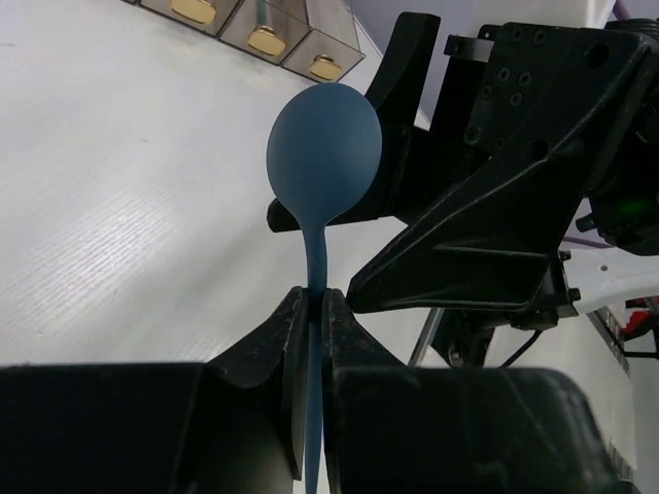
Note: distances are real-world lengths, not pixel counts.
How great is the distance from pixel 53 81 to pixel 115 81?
0.153 ft

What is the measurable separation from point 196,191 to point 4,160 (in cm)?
13.2

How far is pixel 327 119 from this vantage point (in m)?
0.13

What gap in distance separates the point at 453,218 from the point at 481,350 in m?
0.47

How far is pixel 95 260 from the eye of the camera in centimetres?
28.4

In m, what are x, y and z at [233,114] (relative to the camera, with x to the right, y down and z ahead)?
(-0.100, -0.140, 0.405)

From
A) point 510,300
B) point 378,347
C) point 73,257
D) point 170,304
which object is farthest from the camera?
point 170,304

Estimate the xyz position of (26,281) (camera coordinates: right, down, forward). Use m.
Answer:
(-0.196, 0.018, 0.255)

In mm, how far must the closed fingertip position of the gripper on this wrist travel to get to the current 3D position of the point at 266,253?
237

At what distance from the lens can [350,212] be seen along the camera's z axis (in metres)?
0.20

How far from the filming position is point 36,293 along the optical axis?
0.26 m

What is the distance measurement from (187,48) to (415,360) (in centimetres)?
40.9

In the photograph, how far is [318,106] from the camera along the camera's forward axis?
130mm

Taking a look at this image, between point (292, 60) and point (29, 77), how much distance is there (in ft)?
0.87

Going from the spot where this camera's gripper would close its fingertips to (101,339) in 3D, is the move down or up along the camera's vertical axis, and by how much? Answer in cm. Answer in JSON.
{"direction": "down", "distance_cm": 4.2}

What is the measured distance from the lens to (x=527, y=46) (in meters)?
0.15

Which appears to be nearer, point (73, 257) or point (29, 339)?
point (29, 339)

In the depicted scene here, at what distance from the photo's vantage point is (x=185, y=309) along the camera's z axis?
31.5cm

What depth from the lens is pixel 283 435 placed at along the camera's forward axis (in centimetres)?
7.3

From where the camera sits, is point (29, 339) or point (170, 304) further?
point (170, 304)

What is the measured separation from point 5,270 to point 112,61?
19.6 cm

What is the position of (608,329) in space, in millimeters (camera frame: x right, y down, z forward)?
(635, 177, 918)

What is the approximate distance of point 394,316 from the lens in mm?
467

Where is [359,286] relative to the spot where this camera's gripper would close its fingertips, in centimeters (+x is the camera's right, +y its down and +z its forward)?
(1.5, -0.5, -1.4)

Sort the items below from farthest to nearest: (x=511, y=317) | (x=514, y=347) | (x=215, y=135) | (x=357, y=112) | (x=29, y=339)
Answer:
(x=514, y=347) → (x=511, y=317) → (x=215, y=135) → (x=29, y=339) → (x=357, y=112)

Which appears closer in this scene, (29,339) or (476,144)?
(476,144)

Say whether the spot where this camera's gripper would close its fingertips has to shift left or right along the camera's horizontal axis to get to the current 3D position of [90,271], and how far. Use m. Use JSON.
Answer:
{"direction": "left", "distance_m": 0.164}
